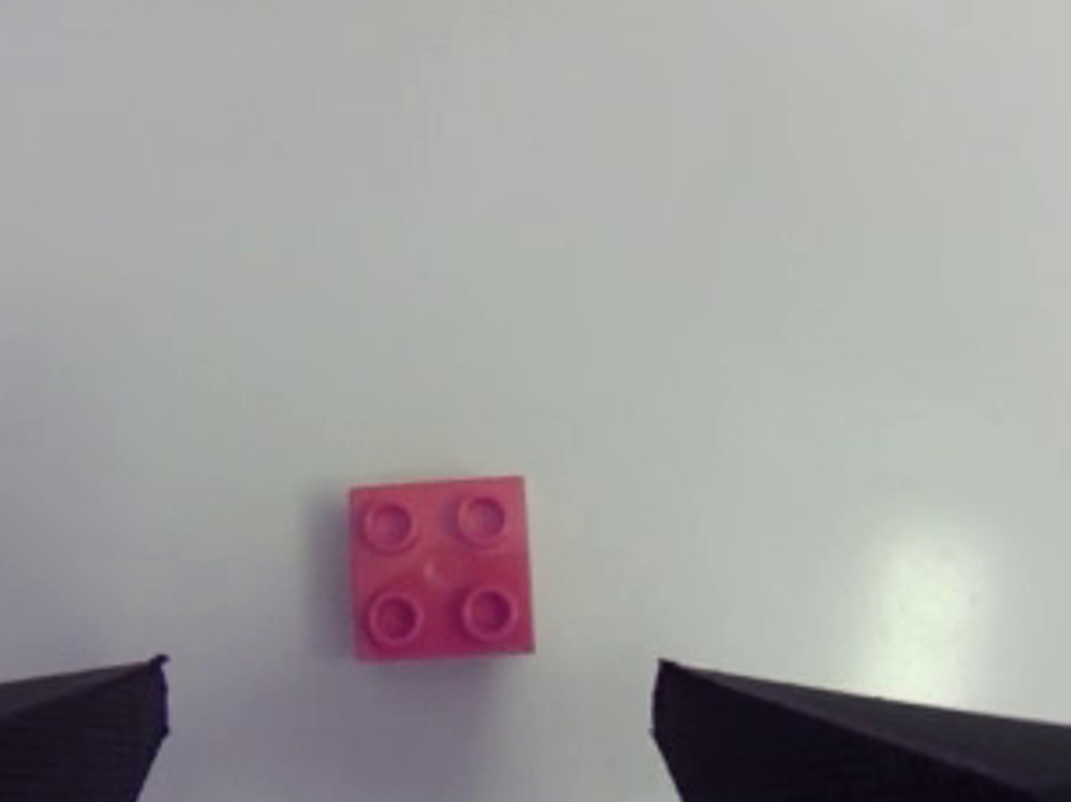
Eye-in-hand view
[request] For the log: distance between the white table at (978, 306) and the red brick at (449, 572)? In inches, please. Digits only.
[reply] 5.7
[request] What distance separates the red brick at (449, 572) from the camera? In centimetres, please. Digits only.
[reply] 13.8
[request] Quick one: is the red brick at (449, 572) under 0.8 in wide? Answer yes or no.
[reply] no
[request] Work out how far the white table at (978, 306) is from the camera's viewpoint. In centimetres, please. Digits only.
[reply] 15.6
